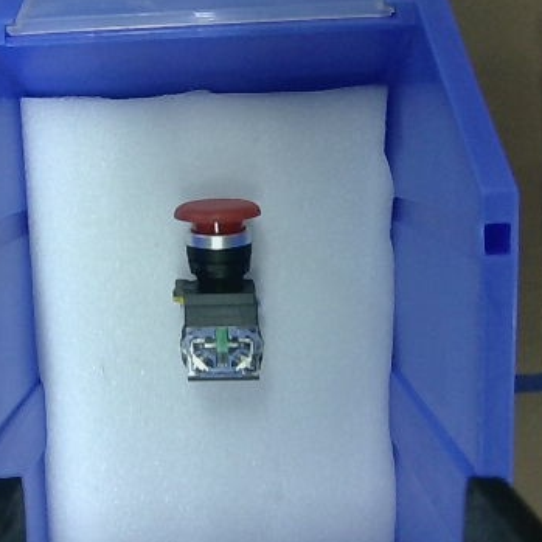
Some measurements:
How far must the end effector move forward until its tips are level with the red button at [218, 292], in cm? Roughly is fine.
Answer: Around 16 centimetres to go.
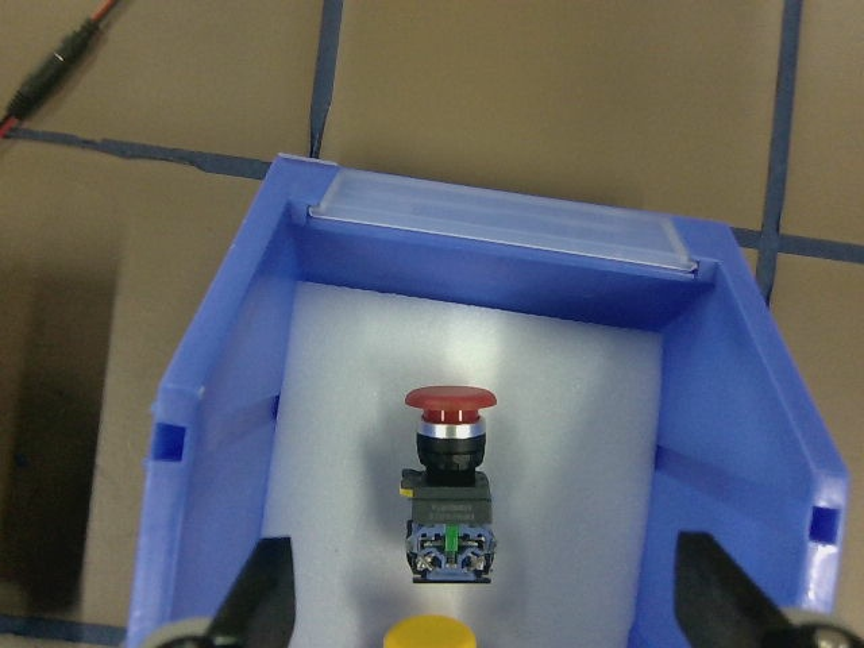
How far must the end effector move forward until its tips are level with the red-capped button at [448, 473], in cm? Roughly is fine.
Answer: Around 9 centimetres to go.
